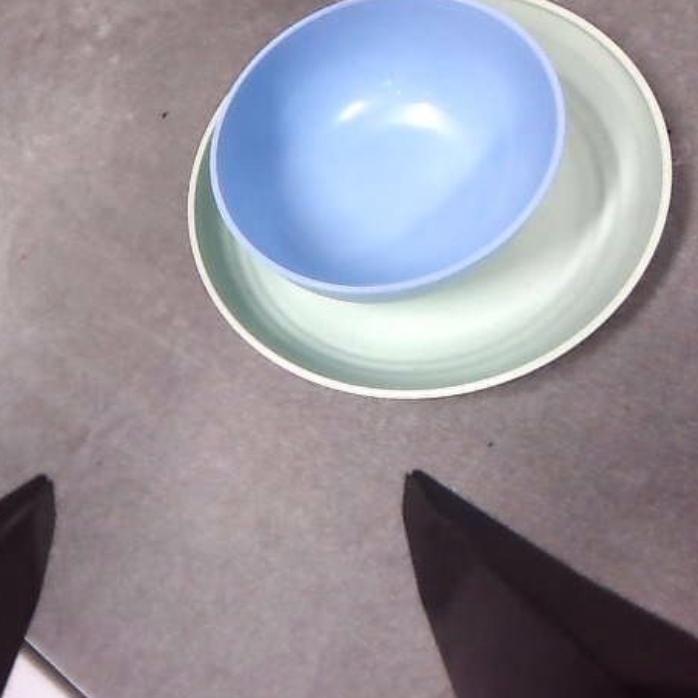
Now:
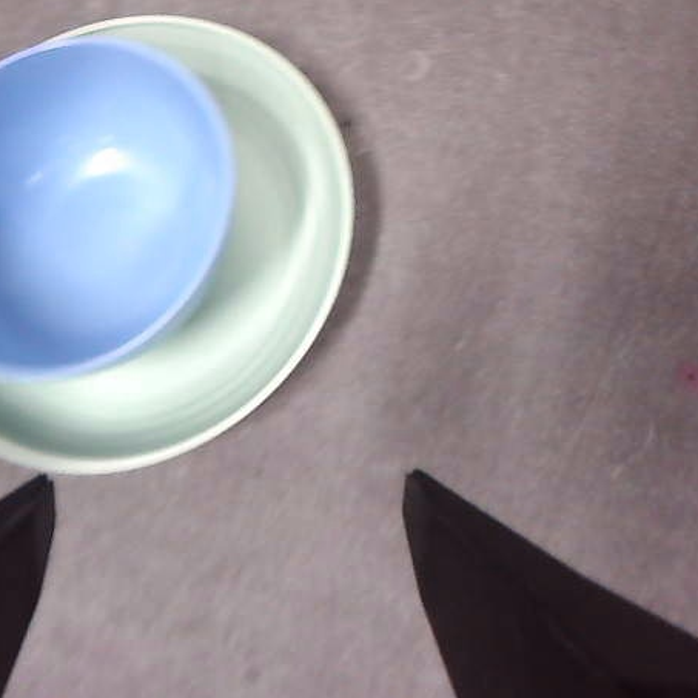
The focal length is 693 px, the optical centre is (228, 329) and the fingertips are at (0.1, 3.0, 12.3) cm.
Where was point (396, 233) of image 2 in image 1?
out of view
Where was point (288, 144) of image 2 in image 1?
[602, 135]
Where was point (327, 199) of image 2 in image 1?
[634, 200]
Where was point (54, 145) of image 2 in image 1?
[368, 90]
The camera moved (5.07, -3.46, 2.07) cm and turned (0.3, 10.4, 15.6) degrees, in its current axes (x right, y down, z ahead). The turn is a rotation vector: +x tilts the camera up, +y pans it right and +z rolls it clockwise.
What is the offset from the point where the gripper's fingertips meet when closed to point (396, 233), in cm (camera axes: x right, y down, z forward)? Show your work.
Same point in image 1: out of view, so can't triangulate
Estimated depth: about 29.6 cm
Right of the camera = (x - centre x) * depth / focal length = (396 - 228) * 29.6 / 693 = 7.2 cm
Down from the camera = (y - centre y) * depth / focal length = (233 - 329) * 29.6 / 693 = -4.1 cm
From the fingertips = (right, down, depth) - fingertips = (7.2, -4.1, 29.6) - (0.1, 3.0, 12.3) = (7.1, -7.1, 17.3) cm
Between the fingers? no
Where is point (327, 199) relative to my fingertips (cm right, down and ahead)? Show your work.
Same point in image 1: (634, 200)
Lens distortion: small
Corrected for the turn = (634, 200) rotated by (-0.3, -10.4, -15.6) degrees = (437, 133)
Shift in x = 437 - 327 = 110 px
Pixels from centre = 437 - 228 = 209 px
Depth = (focal length * move right - pixels from centre * move ahead) / shift = (693 * 5.07 - 209 * 2.07) / 110 = (3513.51 - 432.63) / 110 = 3080.88 / 110 = 28.0 cm
Right of the camera = (x - centre x) * depth / focal length = (327 - 228) * 28.0 / 693 = 4.0 cm
Down from the camera = (y - centre y) * depth / focal length = (199 - 329) * 28.0 / 693 = -5.3 cm
From the fingertips = (right, down, depth) - fingertips = (4.0, -5.3, 28.0) - (0.1, 3.0, 12.3) = (3.9, -8.3, 15.7) cm
Between the fingers? no
